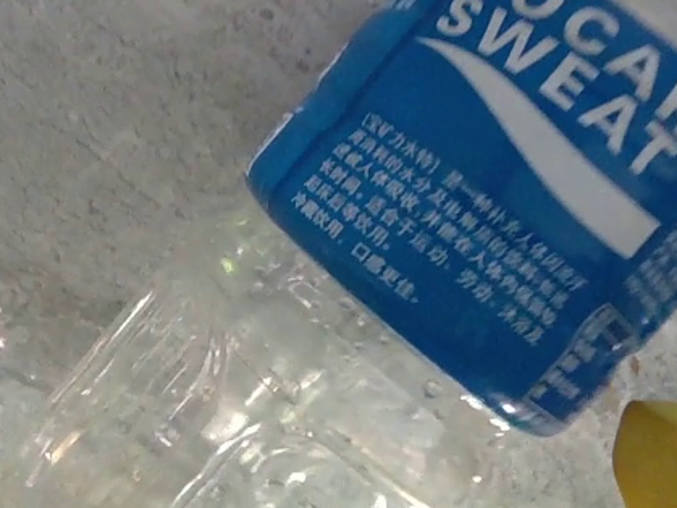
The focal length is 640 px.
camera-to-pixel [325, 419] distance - 14.2 cm.
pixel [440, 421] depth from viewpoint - 14.7 cm.
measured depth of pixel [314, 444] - 14.4 cm.
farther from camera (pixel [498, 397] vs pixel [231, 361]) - Pixel [231, 361].
